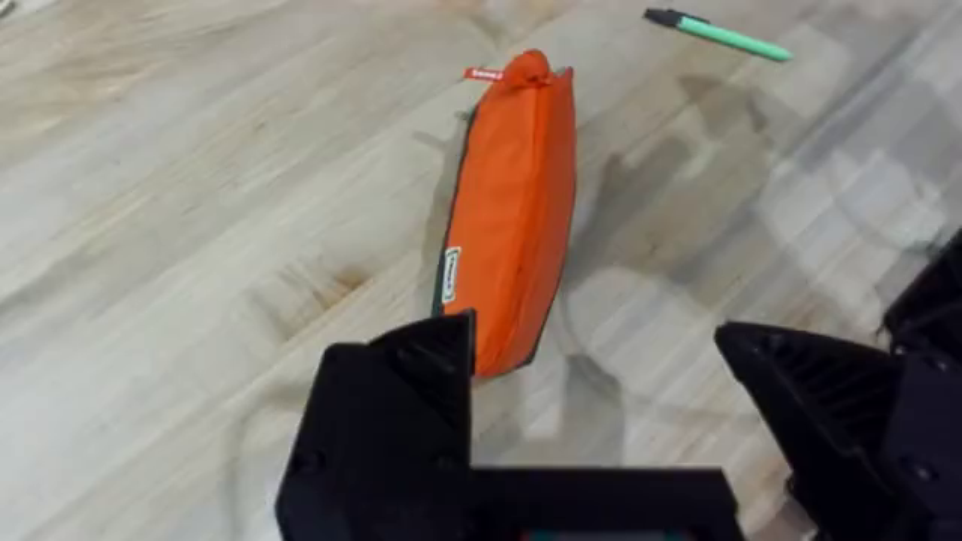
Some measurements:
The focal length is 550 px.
is the orange bag located at (505, 242) over 6.6 inches wide
Reply YES or NO.
=> NO
Which is closer to the camera if you compare the green pen located at (756, 45) and the orange bag located at (505, 242)?
=> Looks like the orange bag.
What's the biggest dimension of the orange bag located at (505, 242) (inches)? Round it.
=> 9 inches, roughly.
